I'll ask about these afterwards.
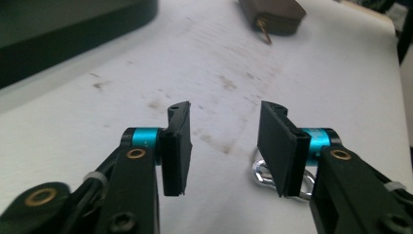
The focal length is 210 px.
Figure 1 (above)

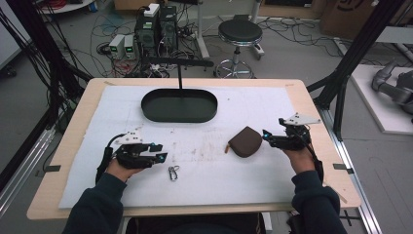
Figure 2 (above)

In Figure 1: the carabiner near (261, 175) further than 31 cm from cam no
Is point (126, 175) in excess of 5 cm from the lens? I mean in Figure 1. yes
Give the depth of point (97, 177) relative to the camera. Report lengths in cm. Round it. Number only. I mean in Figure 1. 7
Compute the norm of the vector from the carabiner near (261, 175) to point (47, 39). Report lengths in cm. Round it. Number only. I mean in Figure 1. 19
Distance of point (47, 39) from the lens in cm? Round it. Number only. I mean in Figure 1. 16
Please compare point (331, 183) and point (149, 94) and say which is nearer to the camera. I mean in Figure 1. point (331, 183)
